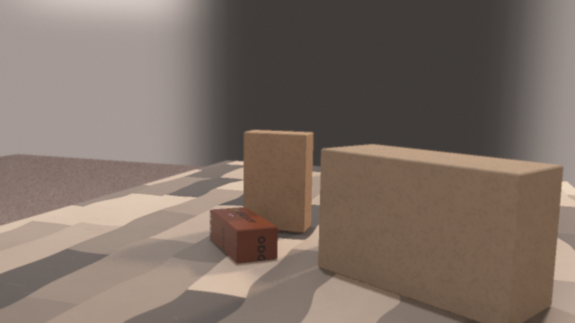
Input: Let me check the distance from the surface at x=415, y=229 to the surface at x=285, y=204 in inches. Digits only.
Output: 7
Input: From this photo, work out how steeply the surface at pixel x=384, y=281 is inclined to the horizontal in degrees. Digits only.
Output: 90
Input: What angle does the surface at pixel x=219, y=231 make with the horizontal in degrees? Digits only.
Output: 90
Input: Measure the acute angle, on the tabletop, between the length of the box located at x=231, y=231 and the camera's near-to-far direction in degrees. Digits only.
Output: 23
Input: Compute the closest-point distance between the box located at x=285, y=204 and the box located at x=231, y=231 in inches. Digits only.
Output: 1
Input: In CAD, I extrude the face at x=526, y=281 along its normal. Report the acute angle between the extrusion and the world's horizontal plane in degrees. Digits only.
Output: 0
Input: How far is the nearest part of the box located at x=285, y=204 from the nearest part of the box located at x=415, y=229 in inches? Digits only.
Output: 3
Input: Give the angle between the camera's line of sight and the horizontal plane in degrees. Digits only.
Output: 8
